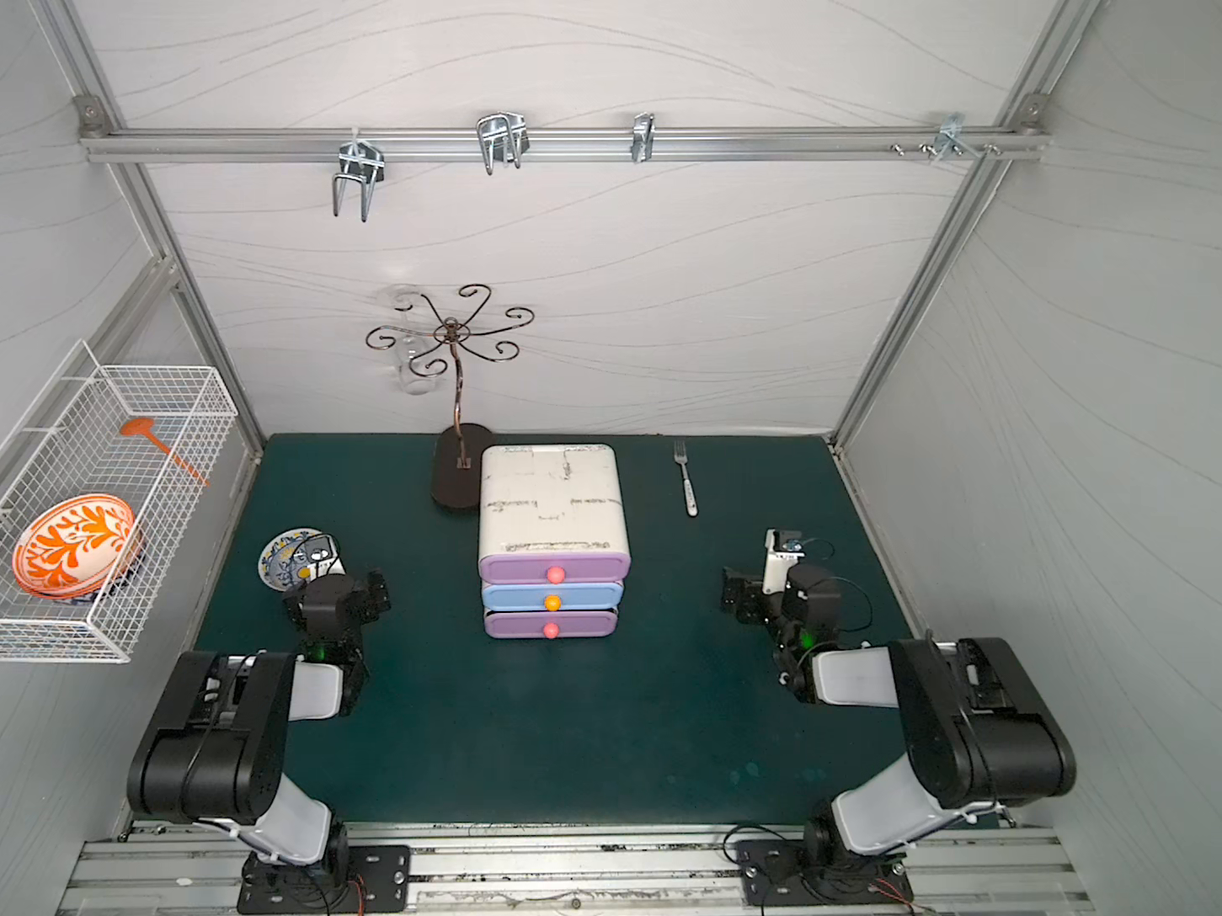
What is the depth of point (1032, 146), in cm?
80.7
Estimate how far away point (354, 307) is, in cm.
102.1
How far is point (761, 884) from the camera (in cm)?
74.3
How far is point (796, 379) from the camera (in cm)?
116.3
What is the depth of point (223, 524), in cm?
115.2
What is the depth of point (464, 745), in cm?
84.7
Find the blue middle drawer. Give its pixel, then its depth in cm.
(495, 597), 86.8 cm
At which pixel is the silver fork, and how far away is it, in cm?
(680, 448), 121.5 cm
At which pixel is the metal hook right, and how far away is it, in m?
(948, 136), 0.784 m
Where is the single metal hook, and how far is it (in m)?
(643, 140), 0.800 m
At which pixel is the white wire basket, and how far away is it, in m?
(67, 539), 0.648 m
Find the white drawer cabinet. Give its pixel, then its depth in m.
(553, 497), 0.848 m
